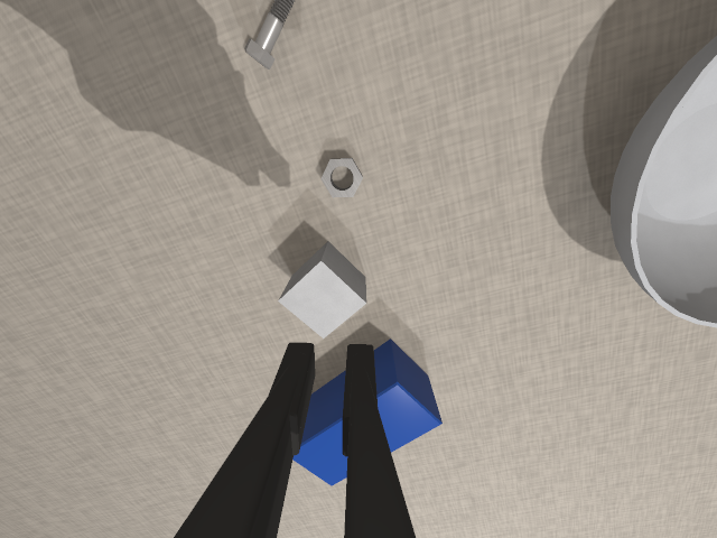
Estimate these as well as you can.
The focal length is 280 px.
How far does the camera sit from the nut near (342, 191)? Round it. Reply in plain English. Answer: The nut near (342, 191) is at a depth of 0.20 meters.
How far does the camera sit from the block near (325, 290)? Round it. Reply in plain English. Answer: The block near (325, 290) is at a depth of 0.20 meters.
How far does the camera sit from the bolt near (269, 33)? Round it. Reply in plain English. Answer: The bolt near (269, 33) is at a depth of 0.17 meters.
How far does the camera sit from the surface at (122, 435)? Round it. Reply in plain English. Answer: The surface at (122, 435) is at a depth of 0.32 meters.
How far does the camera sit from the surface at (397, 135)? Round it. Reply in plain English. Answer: The surface at (397, 135) is at a depth of 0.20 meters.
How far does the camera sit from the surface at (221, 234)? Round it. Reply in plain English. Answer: The surface at (221, 234) is at a depth of 0.23 meters.
